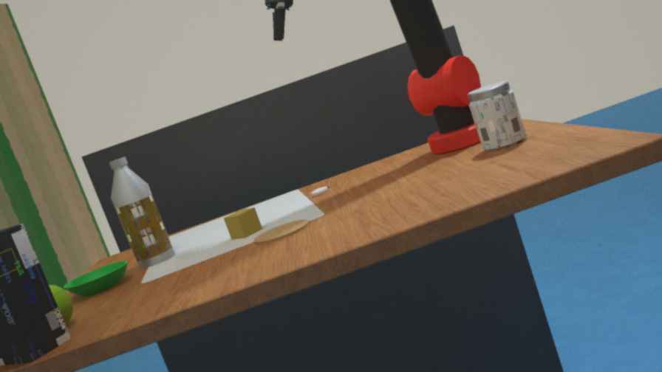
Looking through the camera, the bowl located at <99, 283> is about one hundred seventeen centimetres away.
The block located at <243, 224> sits one hundred twenty-three centimetres from the camera.
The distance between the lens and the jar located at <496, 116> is one hundred twenty centimetres.
